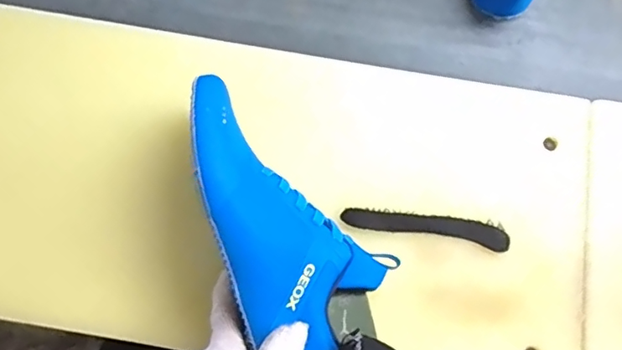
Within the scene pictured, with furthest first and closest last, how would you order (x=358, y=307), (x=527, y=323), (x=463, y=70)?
(x=463, y=70), (x=527, y=323), (x=358, y=307)

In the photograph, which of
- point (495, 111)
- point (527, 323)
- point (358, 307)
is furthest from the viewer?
point (495, 111)

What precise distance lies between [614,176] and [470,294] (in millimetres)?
163

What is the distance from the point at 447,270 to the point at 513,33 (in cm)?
27.8

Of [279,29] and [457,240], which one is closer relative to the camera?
[457,240]

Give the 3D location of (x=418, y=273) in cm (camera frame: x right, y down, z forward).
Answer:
(8.6, 7.8, 43.1)

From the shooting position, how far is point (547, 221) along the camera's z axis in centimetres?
45.1

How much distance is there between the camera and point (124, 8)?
56.0cm

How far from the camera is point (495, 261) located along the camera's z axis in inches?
17.42

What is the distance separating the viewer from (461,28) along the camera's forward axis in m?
0.567

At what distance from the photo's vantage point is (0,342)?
103.3cm

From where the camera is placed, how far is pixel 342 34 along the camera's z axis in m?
0.562

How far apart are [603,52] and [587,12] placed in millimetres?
49

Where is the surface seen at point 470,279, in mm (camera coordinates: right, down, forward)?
(129, 84, 436)

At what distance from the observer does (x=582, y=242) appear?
1.470 ft

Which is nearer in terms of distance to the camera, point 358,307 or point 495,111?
point 358,307

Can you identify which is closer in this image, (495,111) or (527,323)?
(527,323)

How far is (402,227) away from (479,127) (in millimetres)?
114

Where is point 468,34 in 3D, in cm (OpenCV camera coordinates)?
(16.4, -14.6, 56.5)

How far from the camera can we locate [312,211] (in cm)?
39.1

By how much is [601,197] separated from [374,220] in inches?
7.60

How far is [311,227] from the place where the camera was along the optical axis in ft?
1.236
